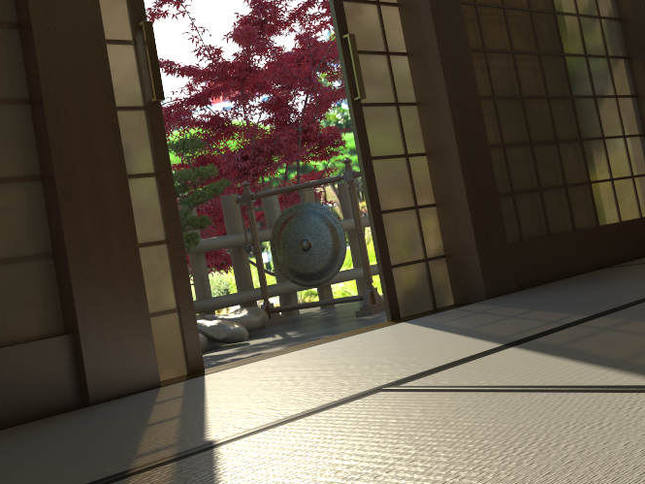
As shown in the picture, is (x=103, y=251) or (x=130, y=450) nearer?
(x=130, y=450)

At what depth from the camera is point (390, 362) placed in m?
2.45

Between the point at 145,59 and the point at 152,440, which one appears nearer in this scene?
the point at 152,440

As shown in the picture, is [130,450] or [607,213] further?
[607,213]

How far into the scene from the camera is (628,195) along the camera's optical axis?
527 centimetres

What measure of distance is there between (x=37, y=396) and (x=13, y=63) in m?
1.05

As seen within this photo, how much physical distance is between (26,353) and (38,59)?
2.98ft

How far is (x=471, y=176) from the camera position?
4.08 metres

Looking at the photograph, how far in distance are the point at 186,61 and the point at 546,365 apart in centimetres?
904

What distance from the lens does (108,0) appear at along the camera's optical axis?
10.1ft

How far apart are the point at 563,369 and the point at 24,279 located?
1604 millimetres

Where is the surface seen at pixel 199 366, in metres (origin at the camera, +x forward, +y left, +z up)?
(3.13, 0.45, -0.45)

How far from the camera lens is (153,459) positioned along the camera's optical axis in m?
1.65

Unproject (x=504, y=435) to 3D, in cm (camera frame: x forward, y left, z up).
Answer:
(139, -28, -30)

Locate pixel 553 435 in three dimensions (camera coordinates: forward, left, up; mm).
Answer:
(1351, -349, -292)

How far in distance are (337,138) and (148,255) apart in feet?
18.4

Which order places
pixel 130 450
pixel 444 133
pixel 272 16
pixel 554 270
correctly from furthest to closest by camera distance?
pixel 272 16 > pixel 554 270 > pixel 444 133 > pixel 130 450

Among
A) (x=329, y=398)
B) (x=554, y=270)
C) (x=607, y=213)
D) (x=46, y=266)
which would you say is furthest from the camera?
(x=607, y=213)

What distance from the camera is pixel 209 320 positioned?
5.16 metres

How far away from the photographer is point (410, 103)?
416 centimetres

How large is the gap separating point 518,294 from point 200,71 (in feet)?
15.1

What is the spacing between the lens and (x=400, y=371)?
7.34 ft

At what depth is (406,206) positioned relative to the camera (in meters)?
4.05
